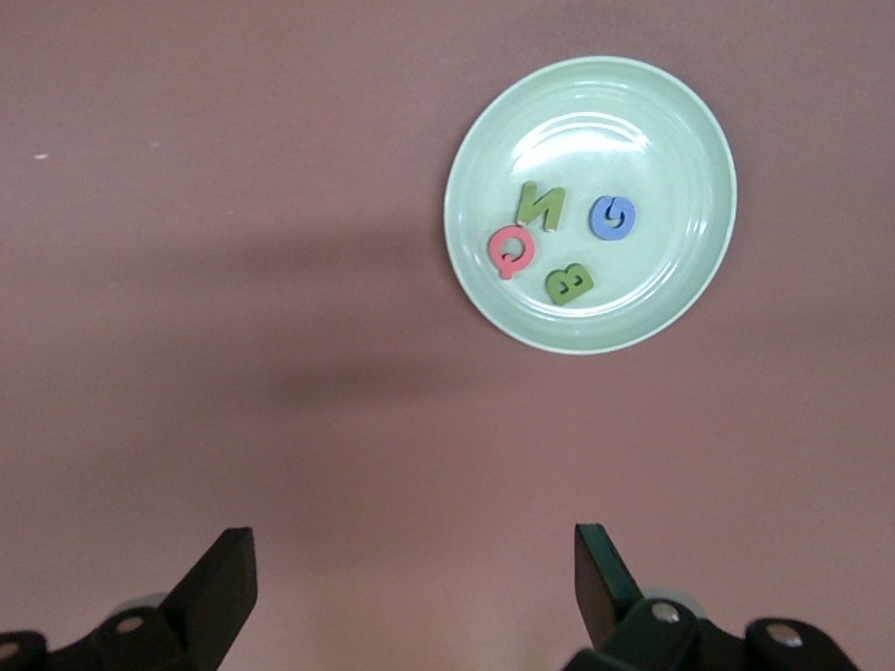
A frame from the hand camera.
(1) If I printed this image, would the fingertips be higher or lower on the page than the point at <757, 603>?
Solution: Higher
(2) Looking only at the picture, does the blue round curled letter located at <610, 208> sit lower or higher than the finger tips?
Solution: Higher
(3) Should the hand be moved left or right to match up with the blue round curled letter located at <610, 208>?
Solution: Right
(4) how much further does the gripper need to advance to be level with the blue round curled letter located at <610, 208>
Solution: 22.8 cm
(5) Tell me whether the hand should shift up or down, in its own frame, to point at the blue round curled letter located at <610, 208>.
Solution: Up
